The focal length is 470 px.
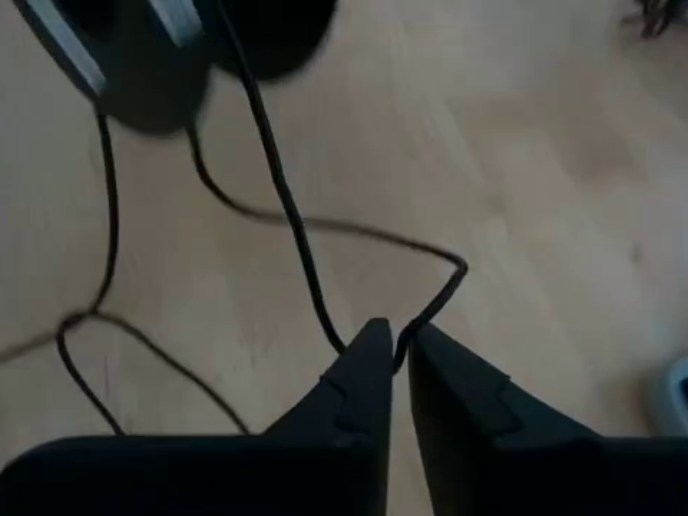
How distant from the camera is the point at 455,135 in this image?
233 millimetres

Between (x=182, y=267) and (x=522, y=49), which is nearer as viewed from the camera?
(x=182, y=267)

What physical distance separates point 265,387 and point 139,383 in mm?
47

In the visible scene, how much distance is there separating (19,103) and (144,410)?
15.6 cm

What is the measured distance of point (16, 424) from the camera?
16.7cm

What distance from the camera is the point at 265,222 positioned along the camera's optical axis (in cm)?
20.6

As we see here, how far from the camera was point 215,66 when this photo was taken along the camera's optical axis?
3.19 inches

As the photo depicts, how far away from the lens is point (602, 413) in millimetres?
185

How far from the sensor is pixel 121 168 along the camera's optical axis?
21.0cm

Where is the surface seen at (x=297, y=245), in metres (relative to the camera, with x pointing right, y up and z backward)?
(-0.020, 0.005, -0.200)

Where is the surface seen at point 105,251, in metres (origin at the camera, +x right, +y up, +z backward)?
(-0.098, 0.003, -0.194)

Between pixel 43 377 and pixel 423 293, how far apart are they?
0.493ft

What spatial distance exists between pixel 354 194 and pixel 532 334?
0.099 metres

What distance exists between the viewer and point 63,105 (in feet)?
0.721

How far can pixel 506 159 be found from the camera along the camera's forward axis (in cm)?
23.0

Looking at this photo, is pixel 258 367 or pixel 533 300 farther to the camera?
pixel 533 300

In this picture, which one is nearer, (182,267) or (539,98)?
(182,267)

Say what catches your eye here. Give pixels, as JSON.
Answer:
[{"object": "reel", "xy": [268, 158]}, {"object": "cord", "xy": [327, 324]}]
